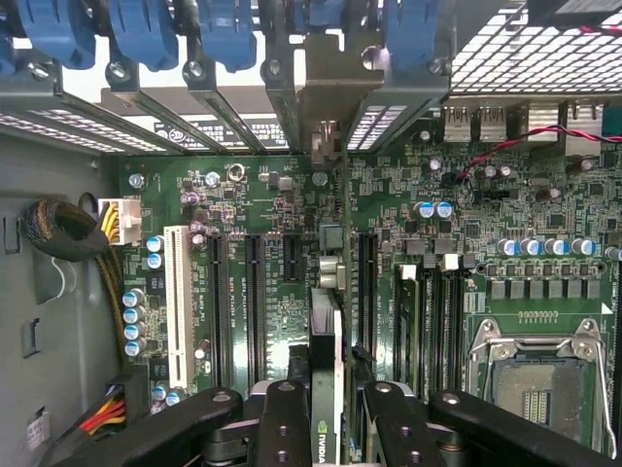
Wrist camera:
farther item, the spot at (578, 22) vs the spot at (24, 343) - the spot at (24, 343)
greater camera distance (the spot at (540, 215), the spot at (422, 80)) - the spot at (540, 215)
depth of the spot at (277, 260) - 21.1 centimeters
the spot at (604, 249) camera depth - 20.8 centimeters
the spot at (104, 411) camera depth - 18.4 centimeters
